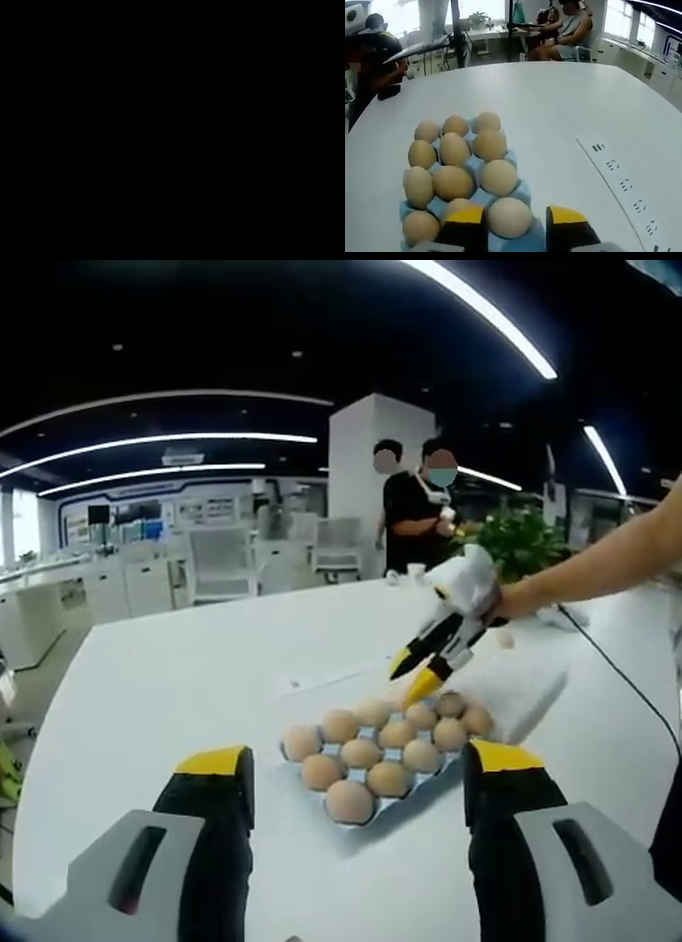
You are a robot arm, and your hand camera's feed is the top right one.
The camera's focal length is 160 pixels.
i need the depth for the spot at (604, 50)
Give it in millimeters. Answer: Around 2442 mm.
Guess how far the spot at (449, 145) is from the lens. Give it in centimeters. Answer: Around 18 cm.
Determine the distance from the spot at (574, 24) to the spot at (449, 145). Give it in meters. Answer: It's about 1.98 m.
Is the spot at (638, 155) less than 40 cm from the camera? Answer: yes
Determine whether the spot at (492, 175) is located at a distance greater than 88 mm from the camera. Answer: yes
